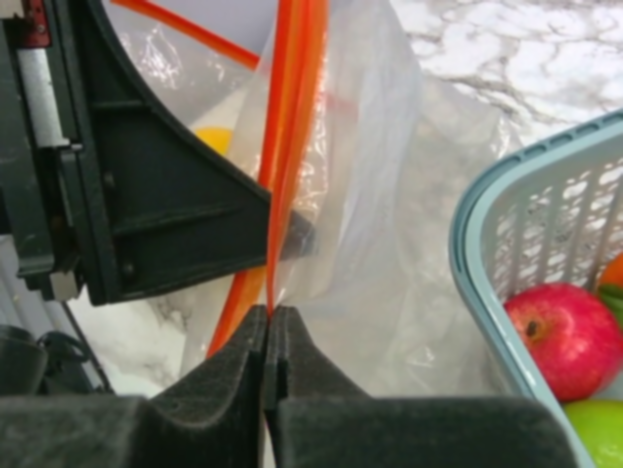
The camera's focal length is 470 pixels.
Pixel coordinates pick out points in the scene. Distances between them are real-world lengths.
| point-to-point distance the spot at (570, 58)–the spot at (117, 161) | 53.4 centimetres |
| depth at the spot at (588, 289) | 36.0 centimetres |
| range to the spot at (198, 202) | 16.4 centimetres |
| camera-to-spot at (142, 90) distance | 14.5 centimetres |
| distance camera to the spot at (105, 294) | 14.7 centimetres |
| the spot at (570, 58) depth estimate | 52.4 centimetres |
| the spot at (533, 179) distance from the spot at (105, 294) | 21.6 centimetres |
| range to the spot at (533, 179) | 25.3 centimetres |
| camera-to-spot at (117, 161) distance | 15.0 centimetres |
